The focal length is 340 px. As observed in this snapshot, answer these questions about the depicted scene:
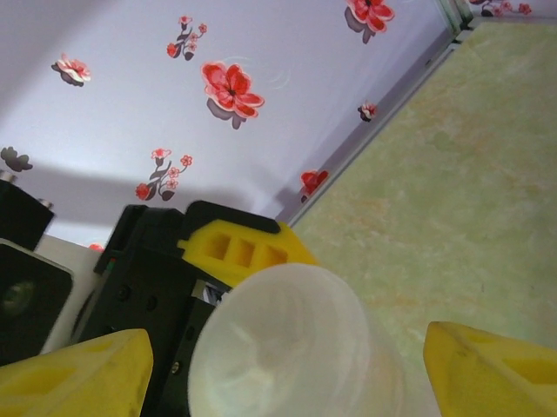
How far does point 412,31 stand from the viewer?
2.027 feet

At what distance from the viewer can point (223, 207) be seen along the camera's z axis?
137 millimetres

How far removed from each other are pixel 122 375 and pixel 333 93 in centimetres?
62.2

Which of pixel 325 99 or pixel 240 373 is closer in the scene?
pixel 240 373

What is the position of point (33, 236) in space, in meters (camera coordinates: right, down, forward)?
(-0.072, 0.008, 0.097)

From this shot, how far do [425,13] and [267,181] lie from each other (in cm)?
42.1

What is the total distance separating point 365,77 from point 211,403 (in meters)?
0.648

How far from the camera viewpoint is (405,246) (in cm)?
45.7

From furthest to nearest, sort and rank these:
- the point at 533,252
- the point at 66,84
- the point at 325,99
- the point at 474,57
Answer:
the point at 325,99 > the point at 474,57 > the point at 66,84 > the point at 533,252

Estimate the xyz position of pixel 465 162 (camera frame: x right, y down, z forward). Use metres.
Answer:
(0.250, -0.064, 0.456)

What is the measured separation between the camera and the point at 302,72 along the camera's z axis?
0.590 meters

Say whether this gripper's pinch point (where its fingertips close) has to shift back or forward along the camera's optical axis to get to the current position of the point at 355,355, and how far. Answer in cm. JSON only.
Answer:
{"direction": "back", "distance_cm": 2.0}

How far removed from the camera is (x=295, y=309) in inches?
3.41

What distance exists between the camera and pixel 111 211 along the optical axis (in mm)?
597

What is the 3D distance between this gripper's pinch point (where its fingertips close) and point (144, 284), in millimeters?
75

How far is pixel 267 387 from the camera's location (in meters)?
0.080

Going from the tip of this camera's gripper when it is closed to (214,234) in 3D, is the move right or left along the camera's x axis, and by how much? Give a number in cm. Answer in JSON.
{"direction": "left", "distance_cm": 2.8}

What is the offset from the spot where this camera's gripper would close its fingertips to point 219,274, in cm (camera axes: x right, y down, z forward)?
(-2.6, -1.1, 4.0)

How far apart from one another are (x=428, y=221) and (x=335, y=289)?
1.337 ft

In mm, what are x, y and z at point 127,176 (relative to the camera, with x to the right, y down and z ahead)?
(-262, -55, 577)

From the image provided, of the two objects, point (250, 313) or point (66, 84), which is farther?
point (66, 84)

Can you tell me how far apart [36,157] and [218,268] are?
0.533m

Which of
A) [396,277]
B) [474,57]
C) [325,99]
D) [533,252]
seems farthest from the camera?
[325,99]

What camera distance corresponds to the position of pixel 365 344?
0.075 m

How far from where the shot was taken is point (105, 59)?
1.587 feet

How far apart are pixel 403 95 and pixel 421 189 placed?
0.250m

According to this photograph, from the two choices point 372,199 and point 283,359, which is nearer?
point 283,359
